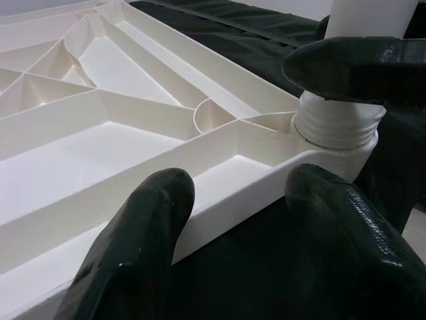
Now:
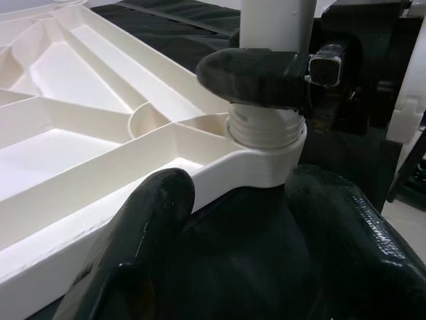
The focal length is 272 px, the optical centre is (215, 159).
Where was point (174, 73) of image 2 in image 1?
[225, 70]
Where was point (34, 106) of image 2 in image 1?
[94, 98]
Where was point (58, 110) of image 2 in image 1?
[116, 103]
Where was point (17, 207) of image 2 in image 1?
[97, 197]
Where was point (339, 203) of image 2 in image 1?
on the gripper
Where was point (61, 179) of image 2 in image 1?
[139, 171]
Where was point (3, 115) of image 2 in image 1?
[66, 106]
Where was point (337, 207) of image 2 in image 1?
on the gripper
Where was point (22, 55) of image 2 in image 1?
[72, 49]
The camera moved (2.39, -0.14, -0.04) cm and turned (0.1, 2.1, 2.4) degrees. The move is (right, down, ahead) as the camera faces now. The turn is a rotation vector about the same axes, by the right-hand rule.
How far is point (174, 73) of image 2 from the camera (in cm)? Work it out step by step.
In image 1: (225, 70)
Lens distortion: small
With the camera's turn undone = (225, 70) rotated by (-0.1, -2.1, -2.4) degrees = (211, 70)
Shift in x = 211 - 174 = 37 px
Pixels from centre = 211 - 215 = -4 px
Depth = (focal length * move right - pixels from centre * move ahead) / shift = (272 * 2.39 - (-4) * (-0.04)) / 37 = (650.08 - 0.16) / 37 = 649.92 / 37 = 17.6 cm
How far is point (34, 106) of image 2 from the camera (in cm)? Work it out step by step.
In image 1: (94, 98)
Lens distortion: small
With the camera's turn undone = (94, 98) rotated by (-0.1, -2.1, -2.4) degrees = (79, 103)
Shift in x = 79 - 34 = 45 px
Pixels from centre = 79 - 215 = -136 px
Depth = (focal length * move right - pixels from centre * move ahead) / shift = (272 * 2.39 - (-136) * (-0.04)) / 45 = (650.08 - 5.44) / 45 = 644.64 / 45 = 14.3 cm
